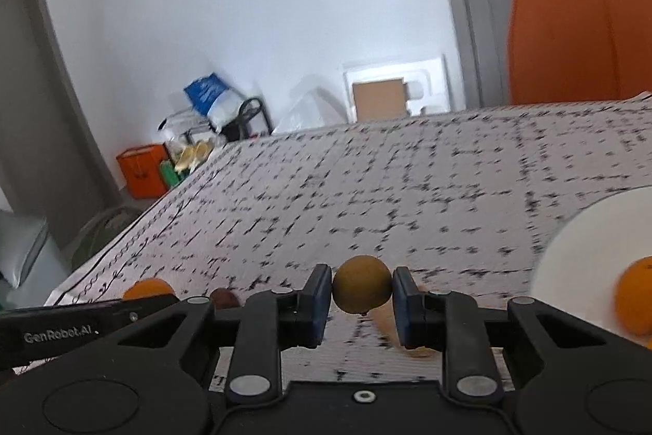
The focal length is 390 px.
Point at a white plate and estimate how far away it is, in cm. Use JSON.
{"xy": [591, 245], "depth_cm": 19.5}
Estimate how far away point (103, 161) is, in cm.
229.4
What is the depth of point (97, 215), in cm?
231.4
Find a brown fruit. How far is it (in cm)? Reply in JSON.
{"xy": [363, 277], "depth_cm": 12.4}
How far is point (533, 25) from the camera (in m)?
0.582
